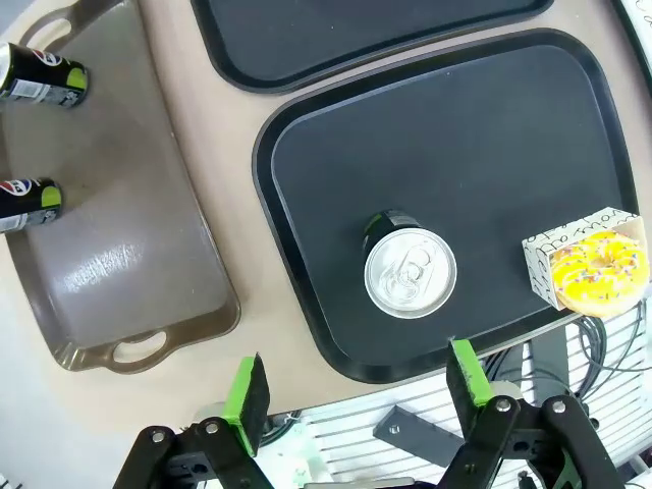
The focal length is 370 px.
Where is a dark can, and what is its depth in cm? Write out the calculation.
Position in the image: (411, 271)
Edge pixels: (364, 264), (455, 264)
Size in the image = 455 − 364 = 91 px
Actual size ≈ 5.2 cm
Depth = focal length × actual size ÷ size in the image = 370 × 5.2 ÷ 91 = 21.1 cm
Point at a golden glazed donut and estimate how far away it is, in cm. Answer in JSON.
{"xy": [598, 267], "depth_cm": 23.5}
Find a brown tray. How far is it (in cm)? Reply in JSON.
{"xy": [131, 223], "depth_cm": 33.3}
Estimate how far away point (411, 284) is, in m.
0.202
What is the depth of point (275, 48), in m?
0.286
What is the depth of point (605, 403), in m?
0.490
